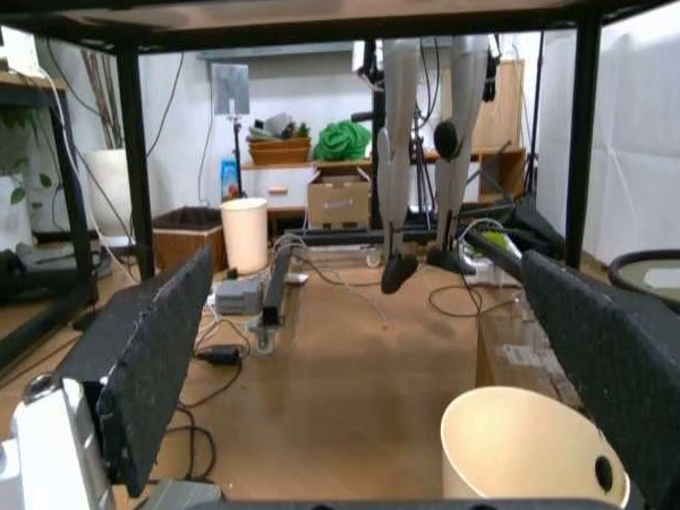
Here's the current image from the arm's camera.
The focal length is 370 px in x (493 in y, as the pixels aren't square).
Can you see whether pixel 461,145 or pixel 317,190 is farther from the camera? Use a full sentence. Answer: Of pixel 461,145 and pixel 317,190, the more remote from the camera is pixel 317,190.
Quick check: how far is pixel 461,145 from pixel 583,125 in m? Use a full sentence. Answer: The segment joining pixel 461,145 and pixel 583,125 has a length of 0.33 m.
Which has the lower depth value, pixel 583,125 or pixel 652,215? Use a full sentence. Answer: In this photo, of pixel 583,125 and pixel 652,215, the one closer to the camera is pixel 583,125.
depth check: pixel 215,160 beyond pixel 98,287? Reply YES or NO. Answer: YES.
I'd like the distance from the camera to pixel 568,110. Give it in m. Use a full sentence. Answer: In camera coordinates, pixel 568,110 has a depth of 1.85 m.
